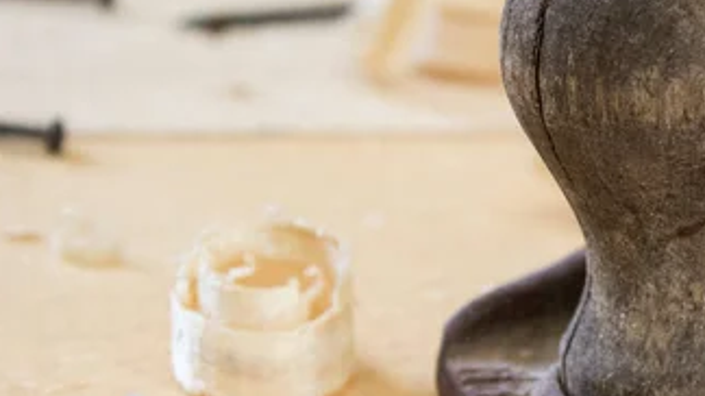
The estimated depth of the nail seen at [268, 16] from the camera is 58.4 cm.
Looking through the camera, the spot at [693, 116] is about 33.5 cm away.
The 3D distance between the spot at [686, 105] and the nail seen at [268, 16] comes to 26.7 cm.
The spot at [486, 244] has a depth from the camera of 45.7 cm.
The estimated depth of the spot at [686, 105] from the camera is 33.4 cm.
